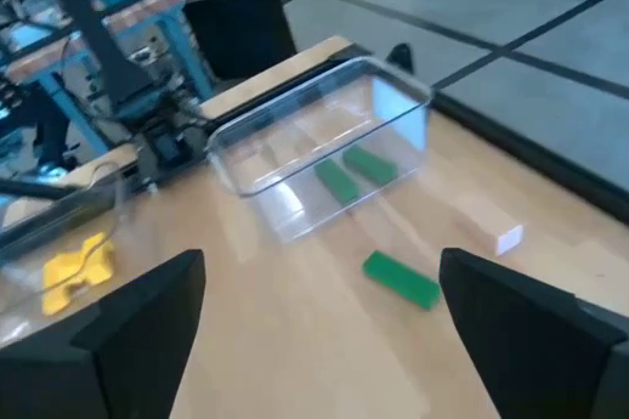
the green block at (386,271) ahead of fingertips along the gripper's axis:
0.240 meters
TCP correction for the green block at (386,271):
right by 0.084 meters, down by 0.150 meters
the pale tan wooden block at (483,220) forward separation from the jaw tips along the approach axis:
0.244 meters
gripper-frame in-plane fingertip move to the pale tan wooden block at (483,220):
right by 0.174 meters, down by 0.097 meters
